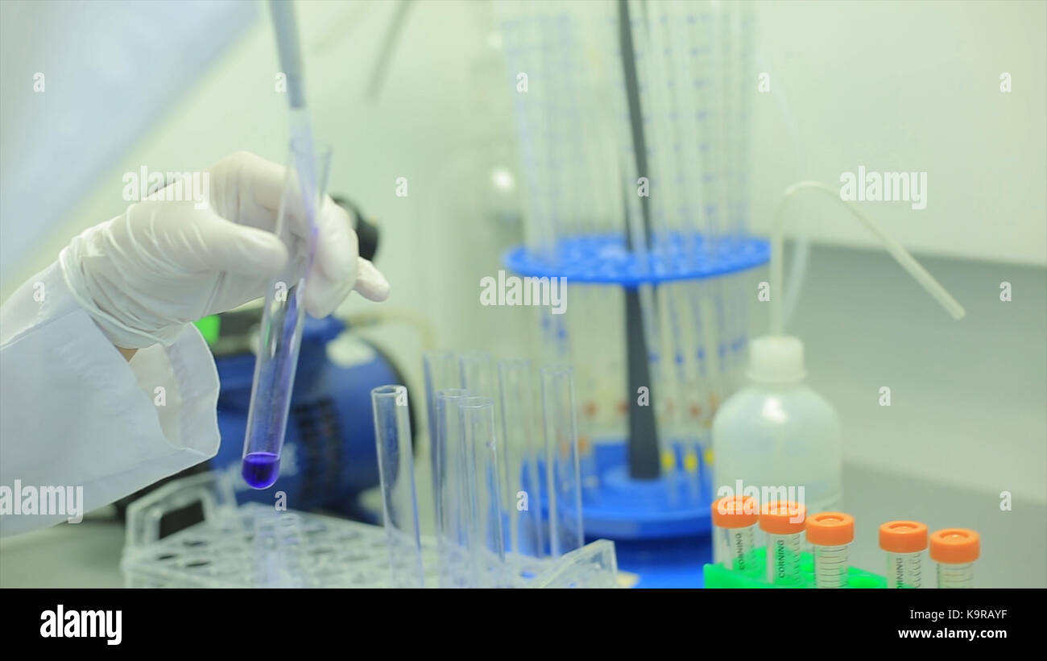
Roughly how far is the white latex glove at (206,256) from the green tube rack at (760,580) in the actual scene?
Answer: 281 mm
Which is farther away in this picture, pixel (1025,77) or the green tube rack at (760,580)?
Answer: pixel (1025,77)
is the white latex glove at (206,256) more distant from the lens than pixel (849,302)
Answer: no
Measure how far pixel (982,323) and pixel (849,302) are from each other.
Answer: 97 mm
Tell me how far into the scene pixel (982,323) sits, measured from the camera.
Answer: 935 mm
